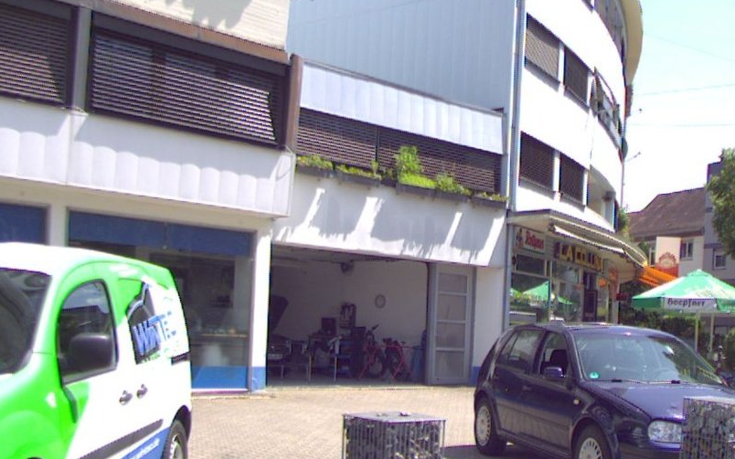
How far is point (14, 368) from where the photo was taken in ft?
14.7

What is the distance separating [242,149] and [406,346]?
7.95 metres

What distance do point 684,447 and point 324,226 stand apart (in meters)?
12.6

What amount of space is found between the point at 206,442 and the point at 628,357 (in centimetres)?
463

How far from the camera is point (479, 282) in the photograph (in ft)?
67.8

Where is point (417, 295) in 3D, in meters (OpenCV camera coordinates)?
(1.21, 1.53, 21.65)

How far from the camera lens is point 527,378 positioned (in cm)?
850

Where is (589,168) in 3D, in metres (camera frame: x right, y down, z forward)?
(6.51, -1.71, 26.68)

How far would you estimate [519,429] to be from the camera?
8.74 metres

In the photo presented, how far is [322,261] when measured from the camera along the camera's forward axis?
23569mm

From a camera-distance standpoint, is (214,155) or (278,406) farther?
(214,155)

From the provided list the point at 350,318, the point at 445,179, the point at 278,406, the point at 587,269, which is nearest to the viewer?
the point at 278,406

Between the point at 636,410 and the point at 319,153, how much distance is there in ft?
37.6

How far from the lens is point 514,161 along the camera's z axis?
67.7ft

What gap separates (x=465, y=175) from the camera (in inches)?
801

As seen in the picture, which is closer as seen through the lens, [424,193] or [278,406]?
[278,406]

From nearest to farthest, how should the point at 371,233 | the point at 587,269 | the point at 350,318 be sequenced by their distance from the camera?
the point at 371,233 → the point at 350,318 → the point at 587,269

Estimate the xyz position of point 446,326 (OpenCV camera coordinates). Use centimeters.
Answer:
(178, 209, 2014)

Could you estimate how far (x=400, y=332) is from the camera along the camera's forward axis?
21.8 m

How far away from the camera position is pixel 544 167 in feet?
73.4

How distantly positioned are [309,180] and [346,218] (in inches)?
41.9

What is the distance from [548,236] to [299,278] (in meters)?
6.53

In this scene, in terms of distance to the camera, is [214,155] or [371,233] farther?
[371,233]
